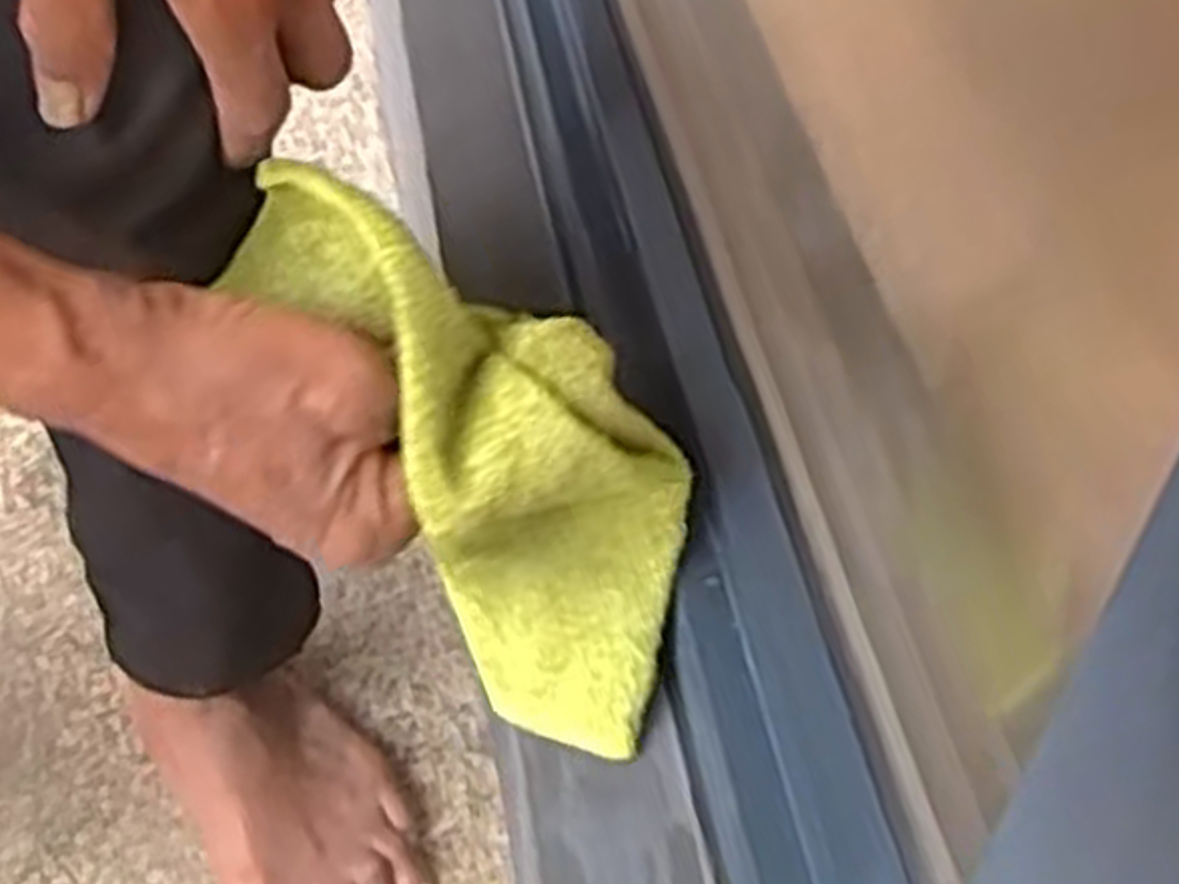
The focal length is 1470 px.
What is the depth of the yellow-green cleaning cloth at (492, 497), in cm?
44.9
